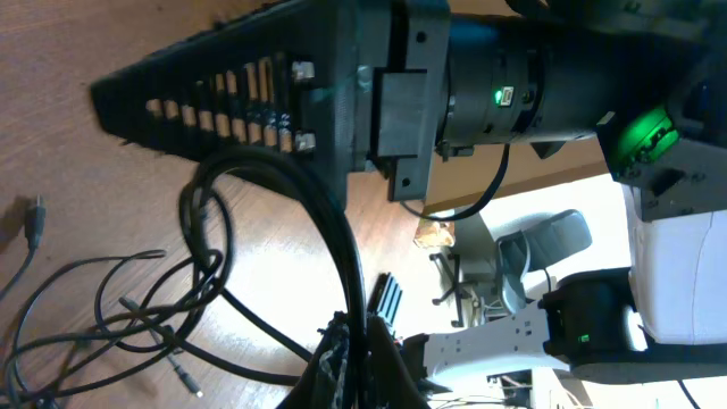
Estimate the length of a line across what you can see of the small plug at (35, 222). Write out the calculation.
True span: about 4.3 cm
Edge pixels: (35, 201), (35, 248)
Span in the image = 248 - 201 = 47 px
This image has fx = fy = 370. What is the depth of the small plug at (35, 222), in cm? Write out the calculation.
Depth = focal length * true span / span in the image = 370 * 4.3 / 47 = 33.9 cm
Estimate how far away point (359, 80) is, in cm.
10.6
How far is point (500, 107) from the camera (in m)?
0.147
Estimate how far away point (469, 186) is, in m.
0.970
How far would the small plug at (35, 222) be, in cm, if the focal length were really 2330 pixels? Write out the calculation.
Depth = focal length * true span / span in the image = 2330 * 4.3 / 47 = 213.2 cm
